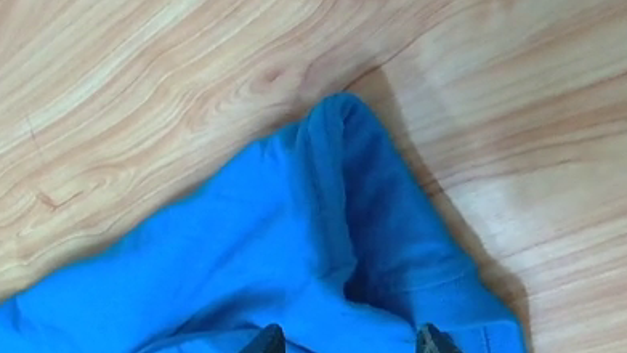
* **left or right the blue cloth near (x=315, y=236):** Left
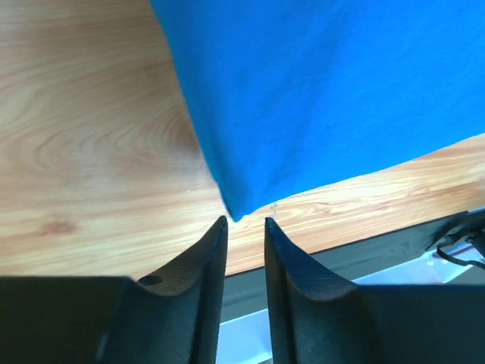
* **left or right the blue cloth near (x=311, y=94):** Right
